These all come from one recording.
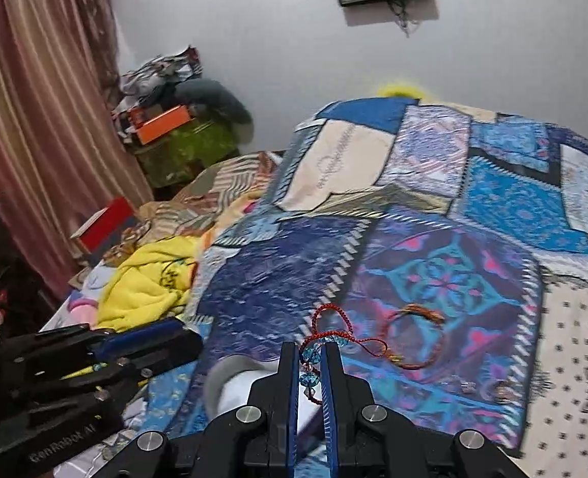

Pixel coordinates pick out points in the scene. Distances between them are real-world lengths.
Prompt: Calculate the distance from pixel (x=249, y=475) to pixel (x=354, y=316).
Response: Close to 23.9 cm.

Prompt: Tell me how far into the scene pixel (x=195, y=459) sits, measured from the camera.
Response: Depth: 5.6 cm.

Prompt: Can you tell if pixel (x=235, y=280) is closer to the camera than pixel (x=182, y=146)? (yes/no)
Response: Yes.

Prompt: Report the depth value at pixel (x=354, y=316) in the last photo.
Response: The camera is 28.8 cm from pixel (x=354, y=316) in the last photo.

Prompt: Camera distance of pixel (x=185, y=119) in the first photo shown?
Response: Close to 148.0 cm.

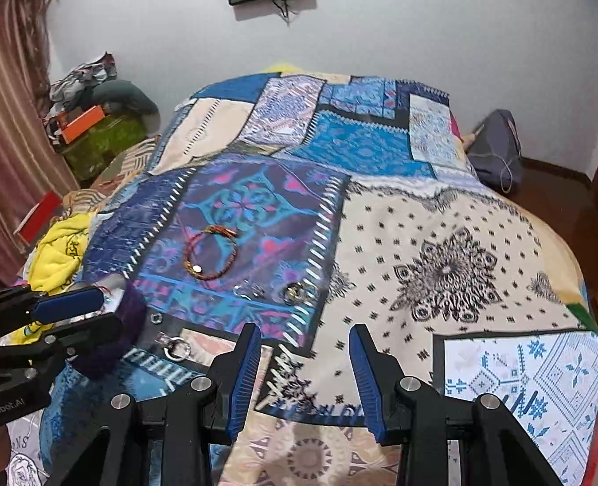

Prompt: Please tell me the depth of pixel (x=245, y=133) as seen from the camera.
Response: 60.6 cm, roughly.

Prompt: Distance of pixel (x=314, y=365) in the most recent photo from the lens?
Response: 18.8 cm or so.

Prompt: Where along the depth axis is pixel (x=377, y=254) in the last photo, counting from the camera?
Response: 24.2 cm, roughly.

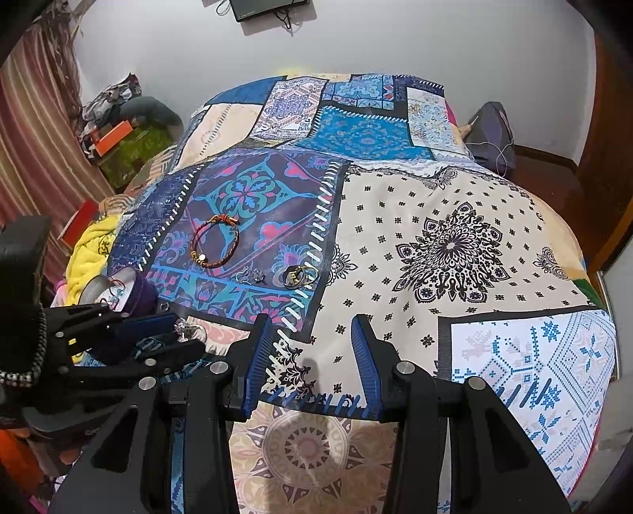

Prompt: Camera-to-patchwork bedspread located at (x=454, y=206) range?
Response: Looks like 18.8 cm.

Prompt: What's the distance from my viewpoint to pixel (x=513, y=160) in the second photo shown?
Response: It's about 98.8 cm away.

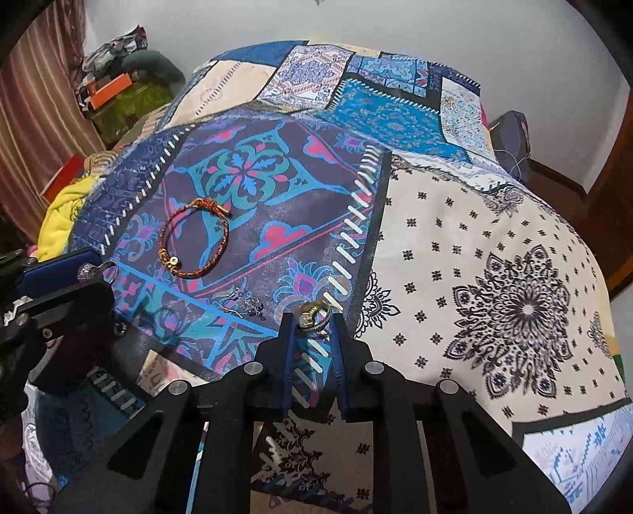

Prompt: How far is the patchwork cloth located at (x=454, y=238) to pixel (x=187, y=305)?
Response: That's roughly 18.1 cm.

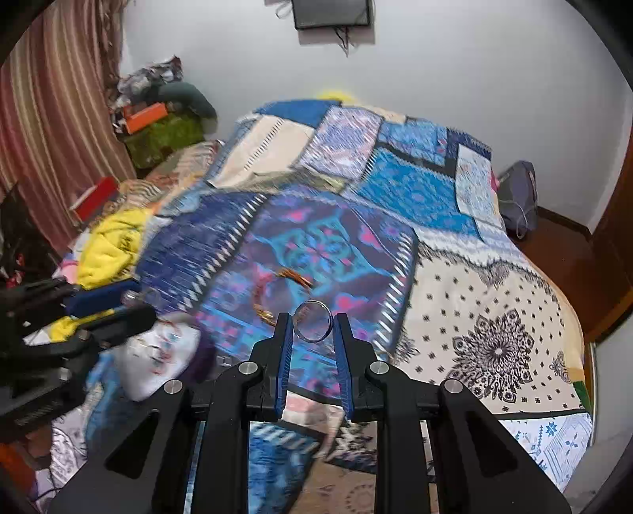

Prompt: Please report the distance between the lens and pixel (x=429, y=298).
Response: That's 22.6 cm.

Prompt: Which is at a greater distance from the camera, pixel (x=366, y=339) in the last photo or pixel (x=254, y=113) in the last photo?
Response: Pixel (x=254, y=113) in the last photo is the more distant one.

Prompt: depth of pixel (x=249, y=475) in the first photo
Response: About 5.9 cm from the camera.

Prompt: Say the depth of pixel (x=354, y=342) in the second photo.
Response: Approximately 10.9 cm.

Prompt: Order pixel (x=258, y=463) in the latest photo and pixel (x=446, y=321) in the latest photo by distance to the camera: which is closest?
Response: Closer: pixel (x=258, y=463) in the latest photo

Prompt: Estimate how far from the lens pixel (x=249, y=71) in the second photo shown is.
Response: Looks like 127.3 cm.

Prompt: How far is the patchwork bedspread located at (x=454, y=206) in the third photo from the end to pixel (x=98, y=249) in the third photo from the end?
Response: I'd say 69.5 cm.

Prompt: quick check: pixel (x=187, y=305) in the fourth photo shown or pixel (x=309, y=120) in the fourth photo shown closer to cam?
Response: Pixel (x=187, y=305) in the fourth photo shown.

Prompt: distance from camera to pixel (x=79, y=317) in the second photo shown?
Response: The camera is 14.2 cm from pixel (x=79, y=317) in the second photo shown.

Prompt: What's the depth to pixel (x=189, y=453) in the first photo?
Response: About 6.0 cm.

